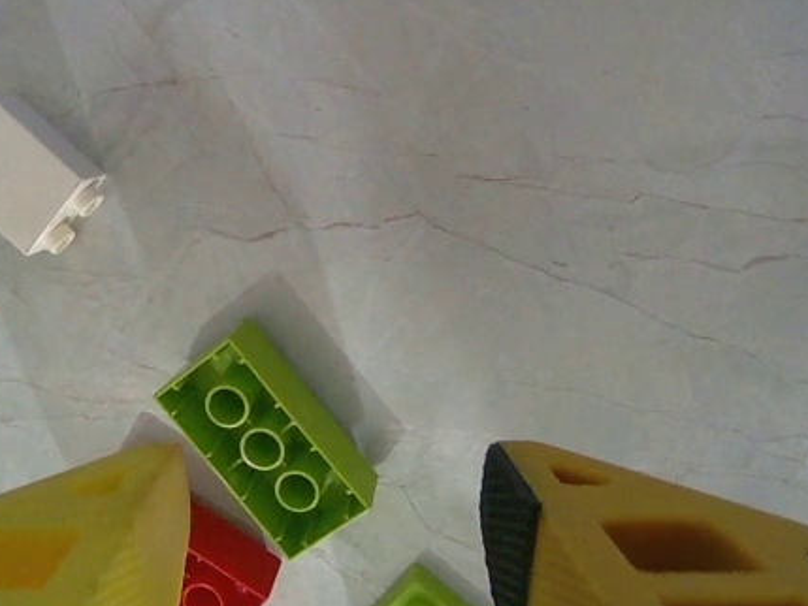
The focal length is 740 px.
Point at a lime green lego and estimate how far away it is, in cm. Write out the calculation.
Location: (240, 403)
Opposite edges: (204, 358), (339, 525)
Apparent span = sqrt((339 - 204)**2 + (525 - 358)**2) = 215 px
Actual span ~ 6.3 cm
Depth = focal length * actual span / apparent span = 740 * 6.3 / 215 = 21.7 cm
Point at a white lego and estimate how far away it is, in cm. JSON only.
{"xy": [14, 168], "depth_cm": 22.0}
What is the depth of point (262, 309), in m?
0.23
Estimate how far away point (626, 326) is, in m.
0.21
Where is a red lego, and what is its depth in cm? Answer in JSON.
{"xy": [230, 567], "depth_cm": 22.3}
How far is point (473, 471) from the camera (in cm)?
22.6
